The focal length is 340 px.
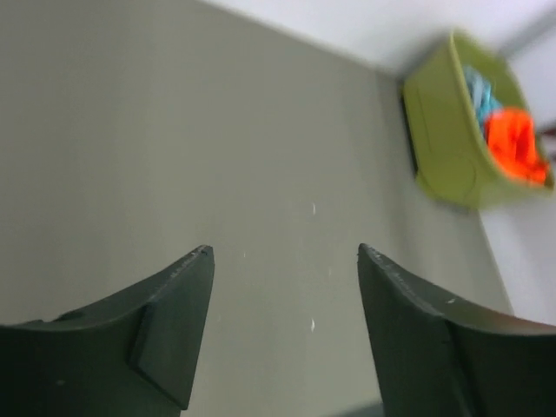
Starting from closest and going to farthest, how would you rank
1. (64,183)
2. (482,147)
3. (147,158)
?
1. (64,183)
2. (147,158)
3. (482,147)

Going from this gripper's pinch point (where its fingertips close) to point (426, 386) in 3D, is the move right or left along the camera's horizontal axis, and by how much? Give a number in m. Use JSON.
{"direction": "right", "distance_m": 0.031}

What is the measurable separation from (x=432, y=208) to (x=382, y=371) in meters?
0.69

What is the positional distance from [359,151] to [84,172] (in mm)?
472

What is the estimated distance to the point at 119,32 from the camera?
0.48 m

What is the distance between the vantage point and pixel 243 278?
1.479 feet

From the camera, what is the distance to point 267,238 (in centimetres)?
49.1

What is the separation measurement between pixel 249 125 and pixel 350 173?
0.21 m

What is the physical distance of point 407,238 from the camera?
25.62 inches

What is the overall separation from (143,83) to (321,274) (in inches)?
14.86

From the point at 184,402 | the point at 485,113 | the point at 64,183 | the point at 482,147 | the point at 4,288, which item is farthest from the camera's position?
the point at 485,113

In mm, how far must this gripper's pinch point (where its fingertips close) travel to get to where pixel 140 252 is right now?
299

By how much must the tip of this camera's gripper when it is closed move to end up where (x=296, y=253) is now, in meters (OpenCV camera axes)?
(0.020, 0.047, 0.358)

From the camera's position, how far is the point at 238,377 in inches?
15.98

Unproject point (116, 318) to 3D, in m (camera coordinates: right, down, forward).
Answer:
(-0.034, 0.023, 0.070)

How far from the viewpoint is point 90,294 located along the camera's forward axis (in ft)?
1.17

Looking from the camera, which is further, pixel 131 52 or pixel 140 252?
pixel 131 52

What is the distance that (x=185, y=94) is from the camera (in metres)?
0.50

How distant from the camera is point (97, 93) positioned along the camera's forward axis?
0.43m

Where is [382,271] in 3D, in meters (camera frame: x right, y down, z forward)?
(0.032, 0.020, 0.109)

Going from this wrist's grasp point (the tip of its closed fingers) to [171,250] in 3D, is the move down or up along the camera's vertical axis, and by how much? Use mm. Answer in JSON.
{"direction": "down", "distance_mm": 32}

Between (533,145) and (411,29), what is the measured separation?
365 millimetres

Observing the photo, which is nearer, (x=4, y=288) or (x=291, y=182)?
(x=4, y=288)

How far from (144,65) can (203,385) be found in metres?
0.43

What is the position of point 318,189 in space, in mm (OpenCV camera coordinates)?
(61, -32, 573)

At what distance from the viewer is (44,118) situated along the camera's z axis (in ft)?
1.28

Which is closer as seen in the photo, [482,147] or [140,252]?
[140,252]
